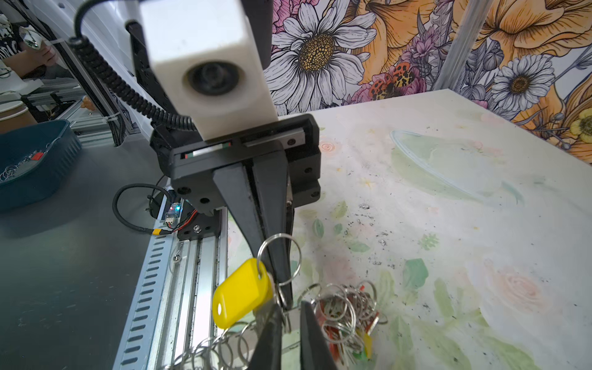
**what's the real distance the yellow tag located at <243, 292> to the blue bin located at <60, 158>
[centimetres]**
Just about 62.1 cm.

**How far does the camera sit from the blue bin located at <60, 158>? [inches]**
That's 18.3 in.

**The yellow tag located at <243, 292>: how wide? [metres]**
About 0.022 m, judging by the image.

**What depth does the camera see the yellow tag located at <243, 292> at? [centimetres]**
The yellow tag located at <243, 292> sits about 10.6 cm away.

